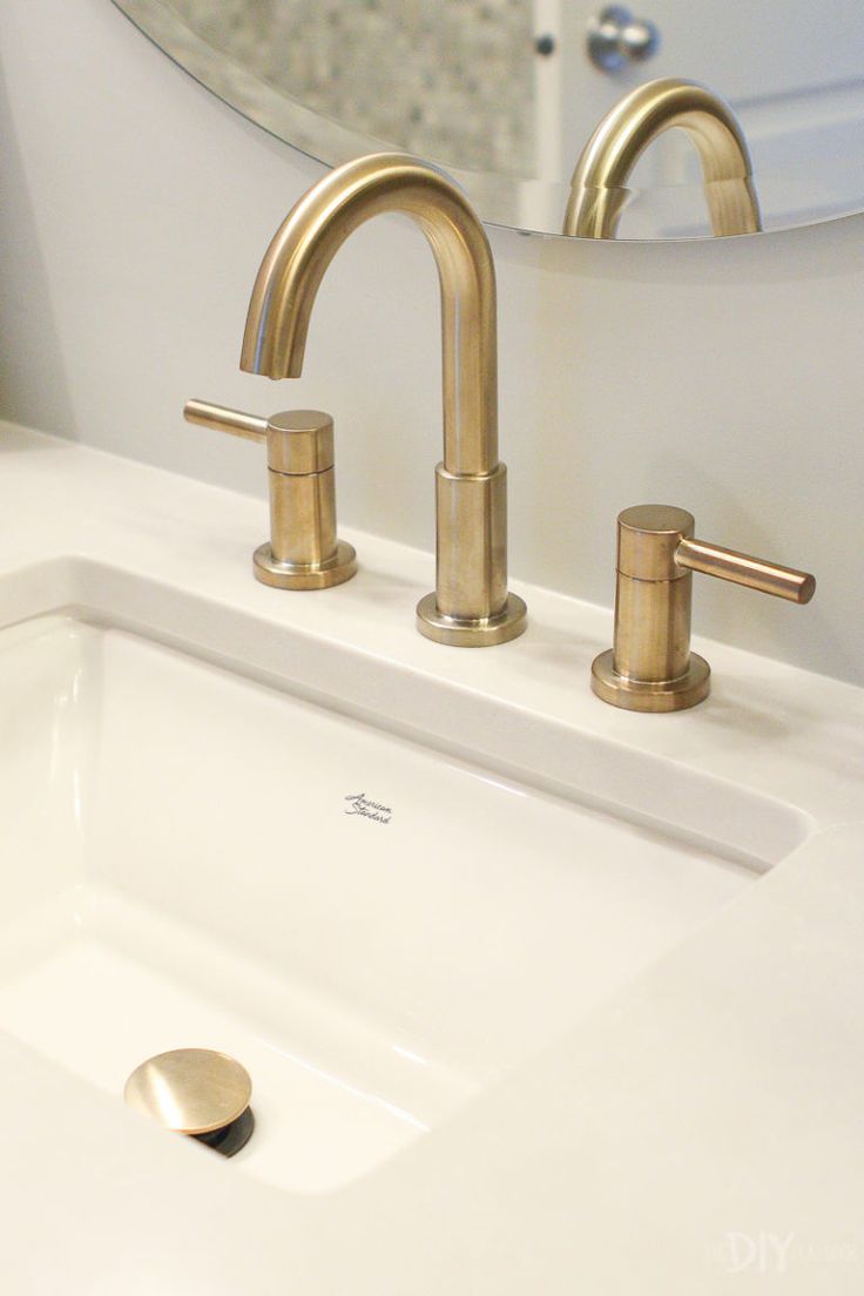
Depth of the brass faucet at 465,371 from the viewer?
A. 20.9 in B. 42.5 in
B

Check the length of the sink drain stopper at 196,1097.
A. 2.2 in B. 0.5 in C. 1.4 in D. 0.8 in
A

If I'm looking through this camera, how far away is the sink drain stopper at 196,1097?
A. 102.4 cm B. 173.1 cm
A

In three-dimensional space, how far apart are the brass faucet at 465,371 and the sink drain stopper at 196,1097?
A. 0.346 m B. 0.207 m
A

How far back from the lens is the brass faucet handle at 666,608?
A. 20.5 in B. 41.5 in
B

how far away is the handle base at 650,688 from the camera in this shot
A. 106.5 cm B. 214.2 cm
A

